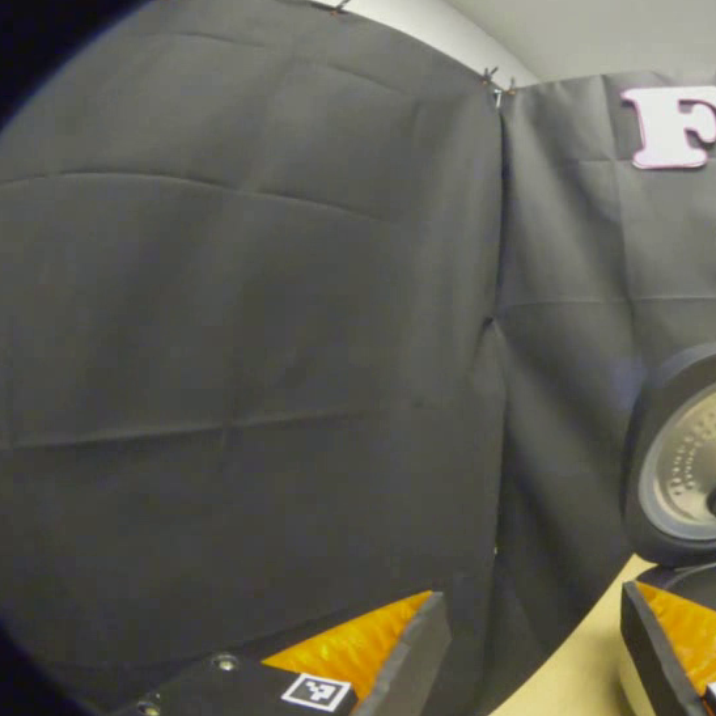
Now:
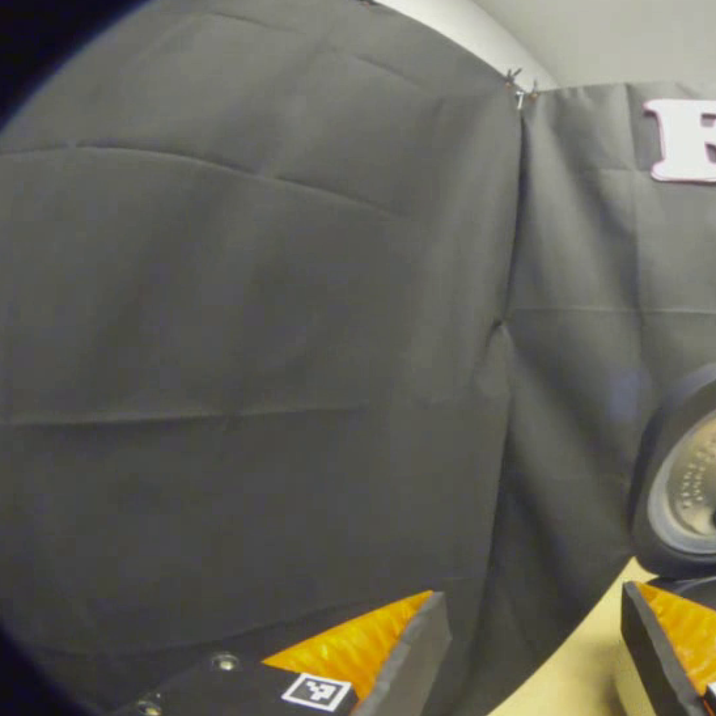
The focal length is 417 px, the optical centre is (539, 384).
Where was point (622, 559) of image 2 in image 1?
[625, 551]
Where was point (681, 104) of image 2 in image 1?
[658, 91]
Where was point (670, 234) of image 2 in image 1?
[656, 221]
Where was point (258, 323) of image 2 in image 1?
[250, 334]
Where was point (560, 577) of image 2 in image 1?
[567, 570]
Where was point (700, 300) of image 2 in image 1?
[690, 285]
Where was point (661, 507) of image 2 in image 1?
[653, 494]
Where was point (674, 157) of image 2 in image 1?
[655, 145]
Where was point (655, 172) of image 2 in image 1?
[636, 160]
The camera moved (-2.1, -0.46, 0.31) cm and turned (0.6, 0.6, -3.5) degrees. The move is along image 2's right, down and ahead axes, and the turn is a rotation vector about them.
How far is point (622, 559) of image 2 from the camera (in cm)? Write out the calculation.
Match in image 1: (625, 551)
Lens distortion: too large to triangulate
Estimated depth ≈ 91.9 cm
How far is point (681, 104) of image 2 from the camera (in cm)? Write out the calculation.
Match in image 1: (658, 91)
Lens distortion: too large to triangulate
Estimated depth ≈ 88.0 cm
